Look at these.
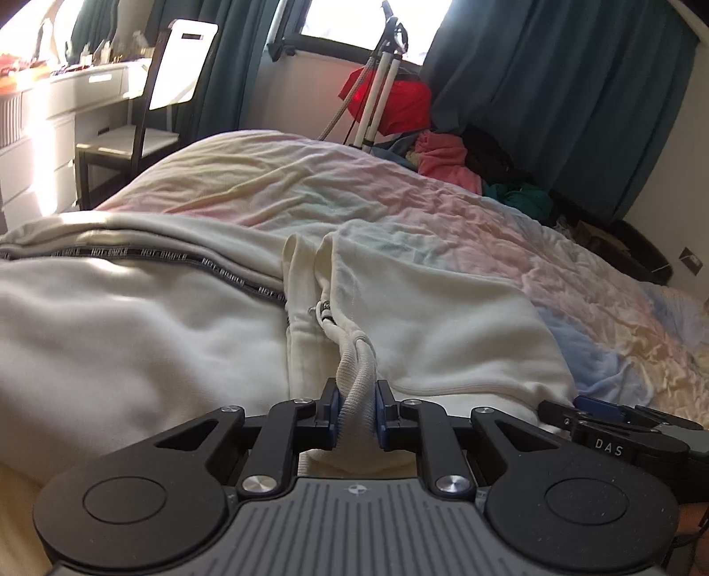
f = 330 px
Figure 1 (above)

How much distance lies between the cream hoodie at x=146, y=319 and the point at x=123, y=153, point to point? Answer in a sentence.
The cream hoodie at x=146, y=319 and the point at x=123, y=153 are 126.5 cm apart.

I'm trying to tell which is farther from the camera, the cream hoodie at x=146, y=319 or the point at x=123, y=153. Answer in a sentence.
Checking the cream hoodie at x=146, y=319 against the point at x=123, y=153, the farther from the camera turns out to be the point at x=123, y=153.

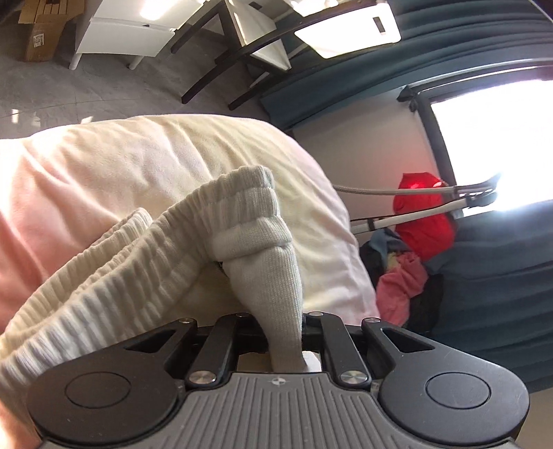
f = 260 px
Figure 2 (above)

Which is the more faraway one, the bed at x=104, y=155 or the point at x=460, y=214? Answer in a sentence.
Depth comparison of the bed at x=104, y=155 and the point at x=460, y=214: the farther is the point at x=460, y=214.

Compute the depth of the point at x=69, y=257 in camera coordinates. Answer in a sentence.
The camera depth at the point at x=69, y=257 is 12.6 cm.

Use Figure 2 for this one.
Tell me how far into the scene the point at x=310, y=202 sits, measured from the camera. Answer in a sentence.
The estimated depth of the point at x=310, y=202 from the camera is 33.8 cm.

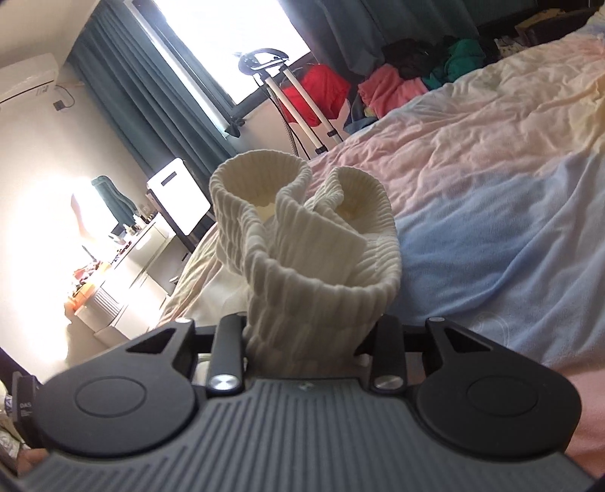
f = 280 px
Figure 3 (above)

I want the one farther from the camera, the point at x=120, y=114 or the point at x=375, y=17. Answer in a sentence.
Between the point at x=120, y=114 and the point at x=375, y=17, the object deeper in the scene is the point at x=120, y=114.

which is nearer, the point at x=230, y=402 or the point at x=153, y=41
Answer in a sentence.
The nearer to the camera, of the point at x=230, y=402 and the point at x=153, y=41, is the point at x=230, y=402.

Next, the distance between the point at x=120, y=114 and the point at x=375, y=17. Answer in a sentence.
The segment joining the point at x=120, y=114 and the point at x=375, y=17 has a length of 193.0 cm.

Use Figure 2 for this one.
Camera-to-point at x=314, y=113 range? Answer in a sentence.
The camera is separated from the point at x=314, y=113 by 143.7 cm.

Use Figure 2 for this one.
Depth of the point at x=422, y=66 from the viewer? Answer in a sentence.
The camera's distance to the point at x=422, y=66 comes out to 101.9 cm.

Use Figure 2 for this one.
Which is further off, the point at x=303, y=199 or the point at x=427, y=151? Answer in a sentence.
Seen from the camera, of the point at x=303, y=199 and the point at x=427, y=151 the further one is the point at x=427, y=151.

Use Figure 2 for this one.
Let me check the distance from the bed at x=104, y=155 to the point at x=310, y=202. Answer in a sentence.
A straight line from the bed at x=104, y=155 to the point at x=310, y=202 would be 25.2 cm long.

